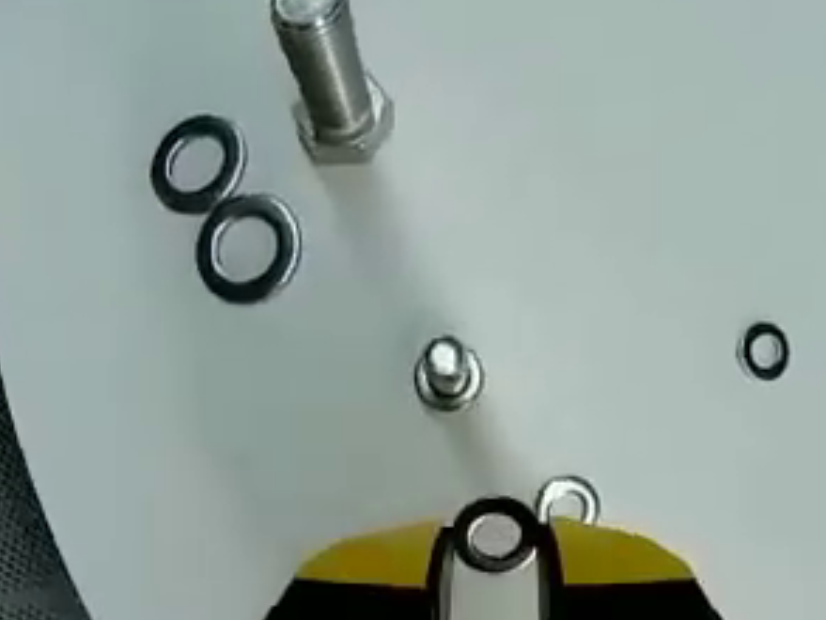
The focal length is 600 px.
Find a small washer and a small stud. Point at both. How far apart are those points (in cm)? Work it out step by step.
Small washer: at (491, 534), depth ≈ 12.8 cm
Small stud: at (446, 373), depth ≈ 17.6 cm
Gap across the image ≈ 3.2 cm
Depth gap = 17.6 - 12.8 = 4.8 cm
Straight-line distance = √(gap across the image² + depth gap²) = √(3.2² + 4.8²) = 5.8 cm
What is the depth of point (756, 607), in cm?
16.1
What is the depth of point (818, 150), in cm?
20.4
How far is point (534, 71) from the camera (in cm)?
20.6
